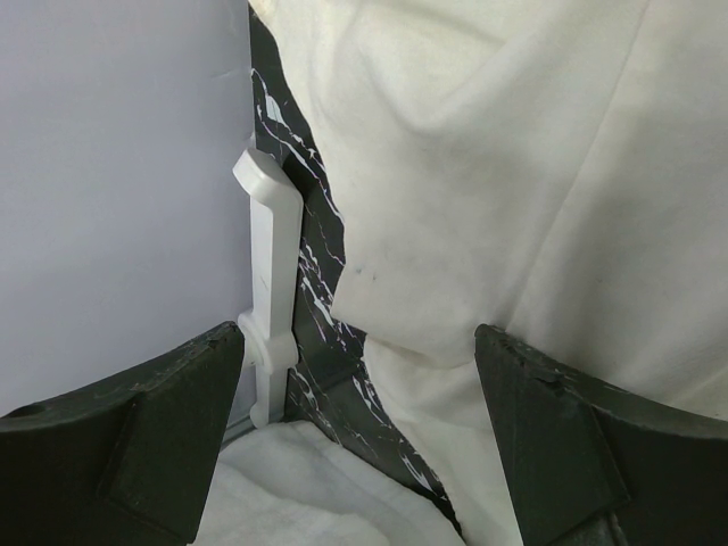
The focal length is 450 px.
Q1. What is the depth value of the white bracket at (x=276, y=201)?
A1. The z-distance from the camera to the white bracket at (x=276, y=201) is 229 mm.

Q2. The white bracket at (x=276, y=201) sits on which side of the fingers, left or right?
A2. The side of the gripper that the white bracket at (x=276, y=201) is on is the left.

